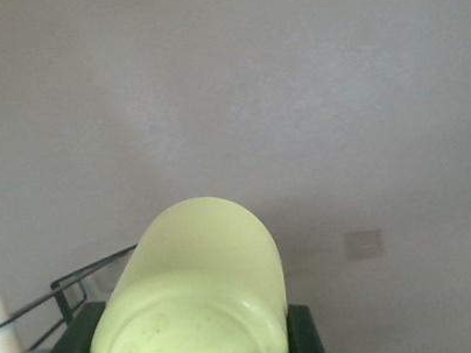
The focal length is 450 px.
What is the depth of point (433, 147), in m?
0.363
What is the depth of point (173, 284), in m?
0.122
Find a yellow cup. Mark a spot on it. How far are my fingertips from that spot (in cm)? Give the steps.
Where the fingertips would meet: pixel (199, 325), depth ≈ 16.4 cm
Yellow cup: pixel (191, 345), depth ≈ 12.1 cm
Ahead = object depth - fingertip depth = 12.1 - 16.4 = -4.3 cm
Right of the fingertips ≈ 0.1 cm
Down from the fingertips ≈ -1.0 cm
Straight-line distance = sqrt(ahead^2 + right^2 + down^2) = sqrt((-4.3)^2 + 0.1^2 + (-1.0)^2) = 4.4 cm
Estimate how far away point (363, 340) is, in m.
0.373
